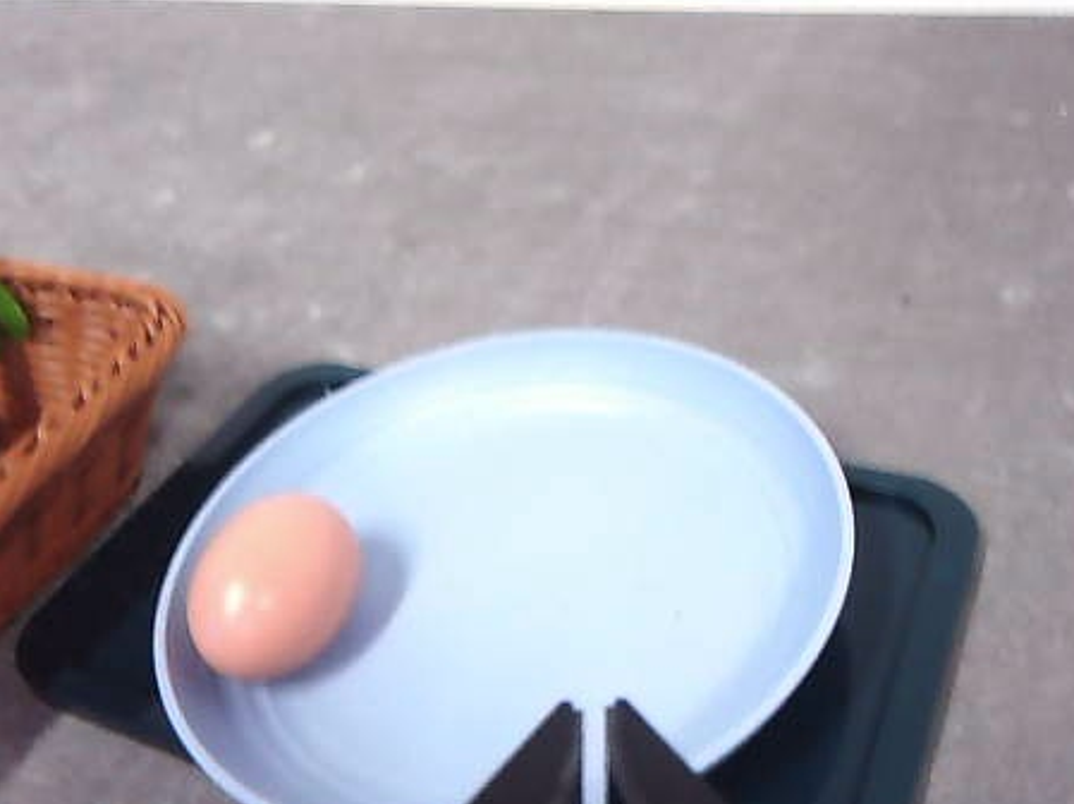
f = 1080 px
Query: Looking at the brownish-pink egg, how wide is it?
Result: about 5.4 cm
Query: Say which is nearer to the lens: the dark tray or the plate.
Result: the dark tray
